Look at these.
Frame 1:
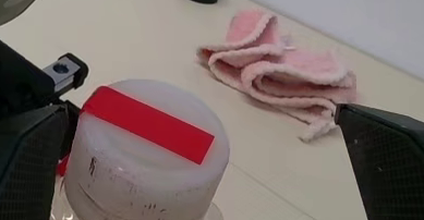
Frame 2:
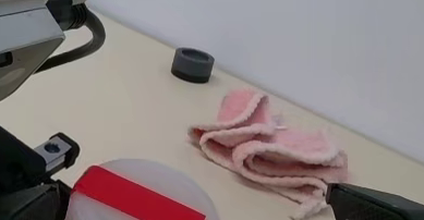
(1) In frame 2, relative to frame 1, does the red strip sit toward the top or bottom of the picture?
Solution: Bottom
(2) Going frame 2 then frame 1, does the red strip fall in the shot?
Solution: No
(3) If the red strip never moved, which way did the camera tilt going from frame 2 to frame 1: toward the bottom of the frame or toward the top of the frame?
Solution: Toward the bottom of the frame
